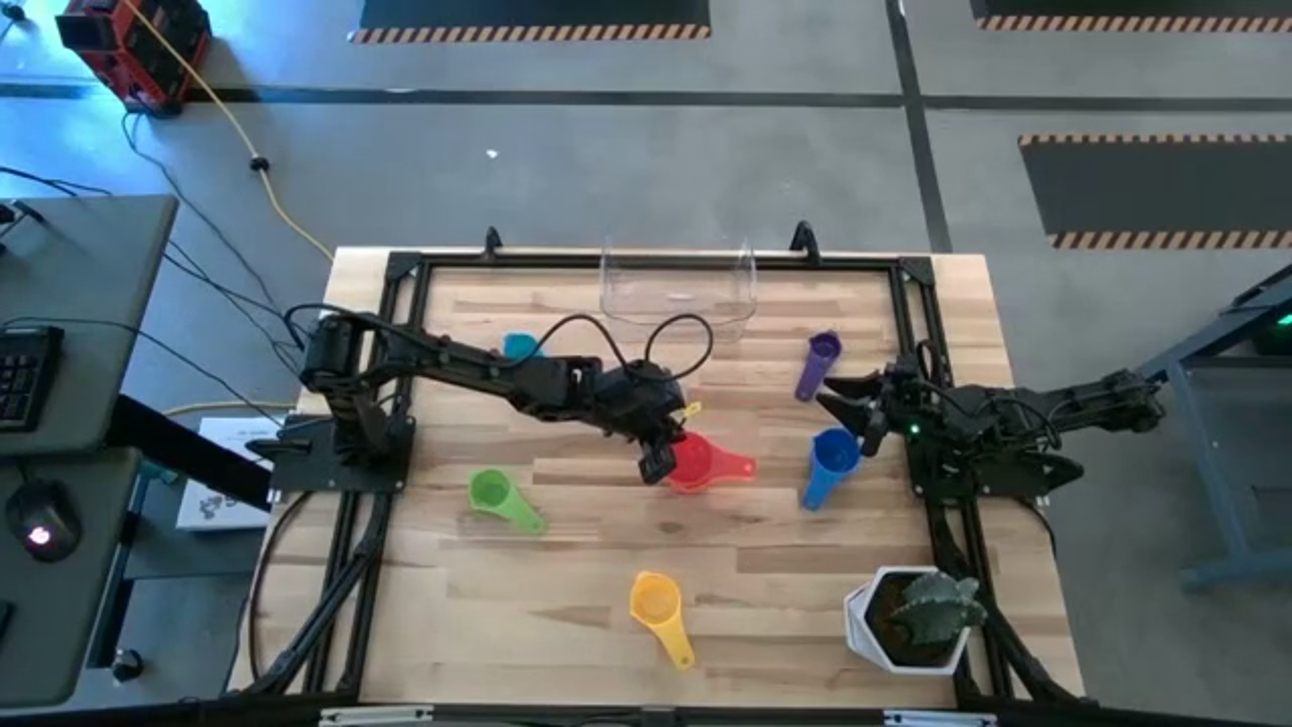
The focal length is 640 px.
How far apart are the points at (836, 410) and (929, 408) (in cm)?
11.8
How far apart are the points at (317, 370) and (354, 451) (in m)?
0.273
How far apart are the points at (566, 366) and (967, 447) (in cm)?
53.5
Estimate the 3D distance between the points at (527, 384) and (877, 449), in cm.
44.9
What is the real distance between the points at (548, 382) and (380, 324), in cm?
20.1
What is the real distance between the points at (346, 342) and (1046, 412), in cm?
86.8
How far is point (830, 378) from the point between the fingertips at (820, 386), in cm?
2.5
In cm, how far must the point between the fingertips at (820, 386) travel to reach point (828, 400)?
3.5
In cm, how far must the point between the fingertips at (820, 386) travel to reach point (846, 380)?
4.1
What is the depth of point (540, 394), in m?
0.774
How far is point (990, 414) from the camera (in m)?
0.768
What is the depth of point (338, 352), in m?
0.688
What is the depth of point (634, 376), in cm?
78.9
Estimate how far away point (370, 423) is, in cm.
90.1
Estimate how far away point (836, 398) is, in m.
0.882
